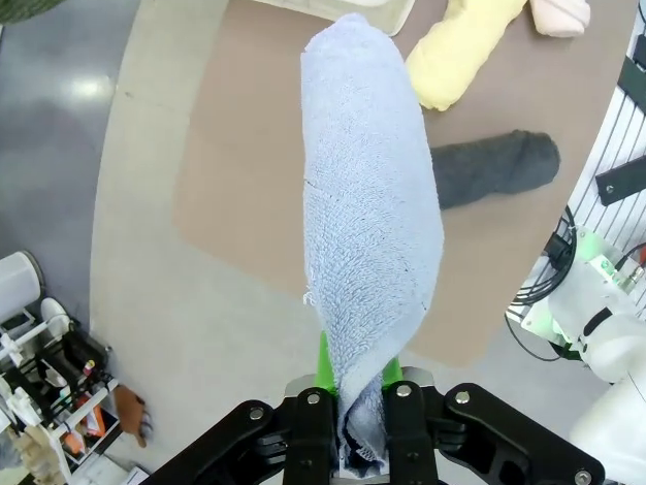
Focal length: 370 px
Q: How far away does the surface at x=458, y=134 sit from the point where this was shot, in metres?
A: 0.48 m
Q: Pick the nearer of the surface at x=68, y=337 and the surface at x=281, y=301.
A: The surface at x=281, y=301
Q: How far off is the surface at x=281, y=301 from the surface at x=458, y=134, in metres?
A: 1.31 m
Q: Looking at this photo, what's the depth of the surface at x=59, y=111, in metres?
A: 1.70 m
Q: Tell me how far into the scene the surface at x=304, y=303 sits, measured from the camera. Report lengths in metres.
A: 1.64 m
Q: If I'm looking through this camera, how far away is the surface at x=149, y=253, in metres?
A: 1.79 m
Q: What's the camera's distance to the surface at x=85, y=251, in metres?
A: 1.97 m
